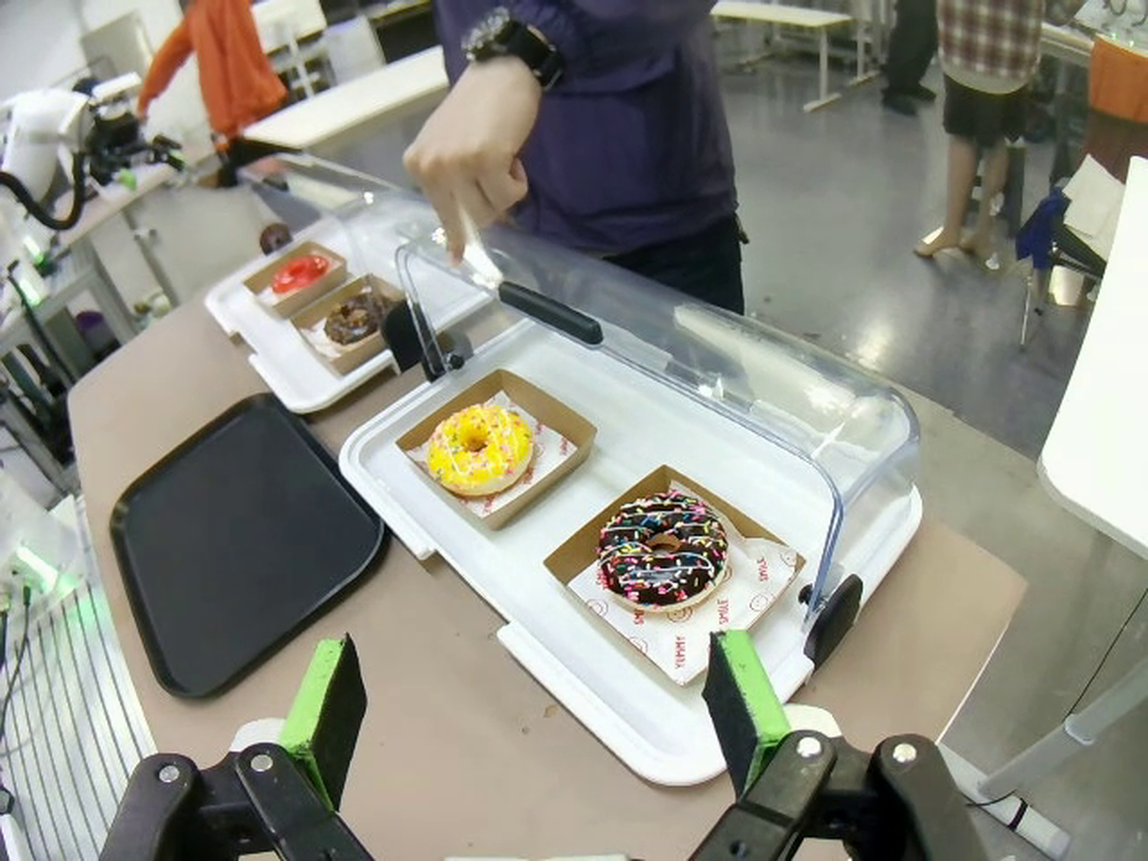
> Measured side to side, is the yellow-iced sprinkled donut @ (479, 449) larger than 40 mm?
Yep.
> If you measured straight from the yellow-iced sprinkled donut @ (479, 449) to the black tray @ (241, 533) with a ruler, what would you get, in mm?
258
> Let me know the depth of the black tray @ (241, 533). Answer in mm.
580
